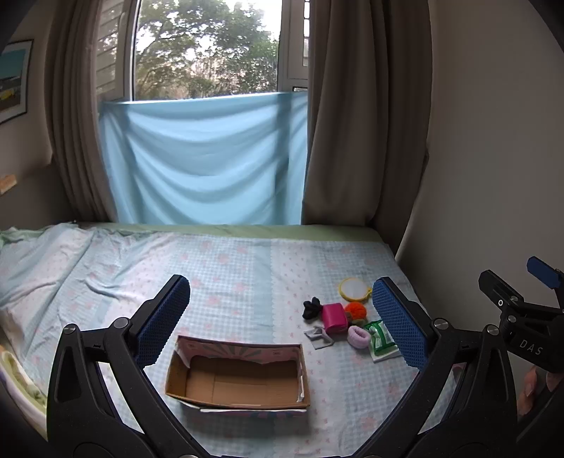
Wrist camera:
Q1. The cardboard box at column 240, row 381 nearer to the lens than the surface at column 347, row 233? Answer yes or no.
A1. yes

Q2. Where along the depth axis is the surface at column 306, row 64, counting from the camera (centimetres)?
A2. 87 centimetres

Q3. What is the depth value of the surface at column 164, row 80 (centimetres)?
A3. 87 centimetres

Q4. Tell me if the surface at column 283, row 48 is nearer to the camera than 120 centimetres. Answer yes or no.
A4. yes

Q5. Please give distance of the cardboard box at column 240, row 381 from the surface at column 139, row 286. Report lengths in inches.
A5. 20 inches

